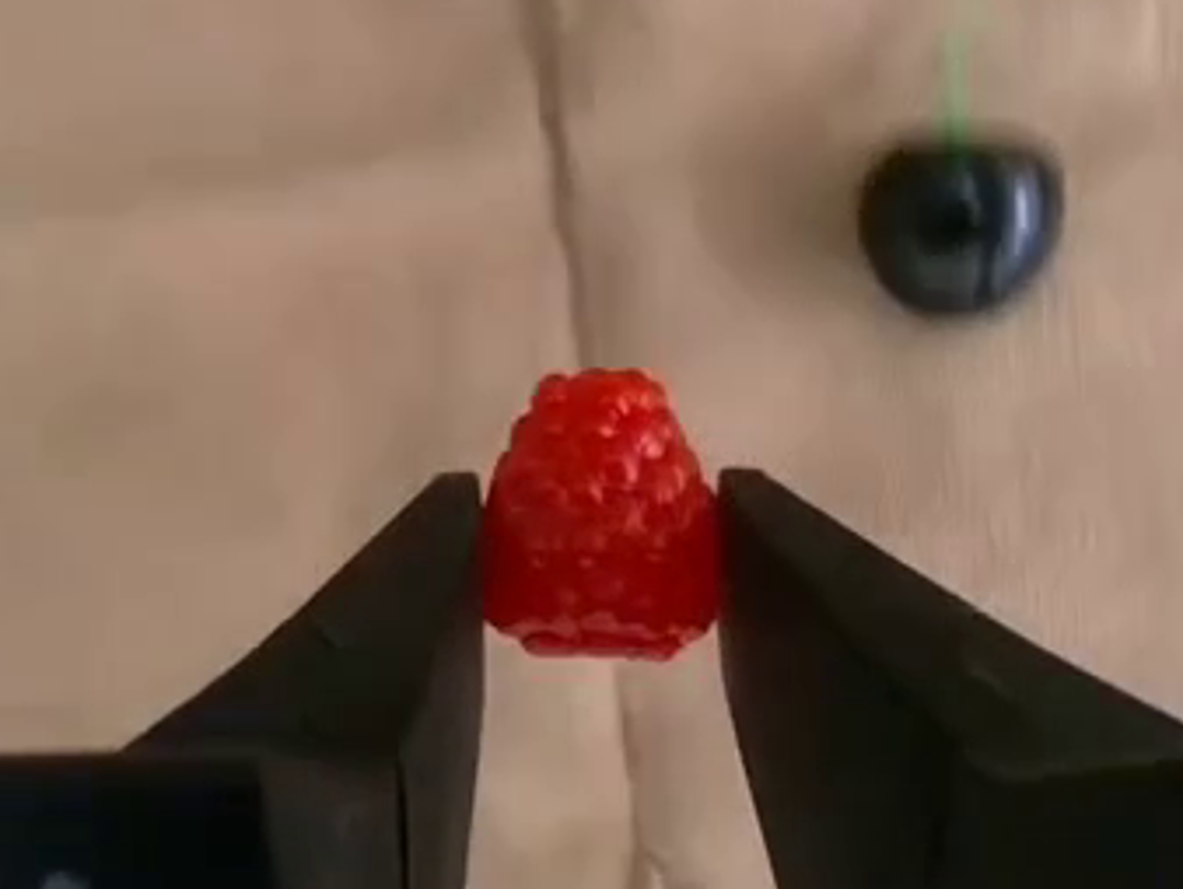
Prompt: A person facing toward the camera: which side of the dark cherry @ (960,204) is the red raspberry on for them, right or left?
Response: Right.

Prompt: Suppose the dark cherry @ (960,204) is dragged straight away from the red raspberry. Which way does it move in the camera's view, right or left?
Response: Right.

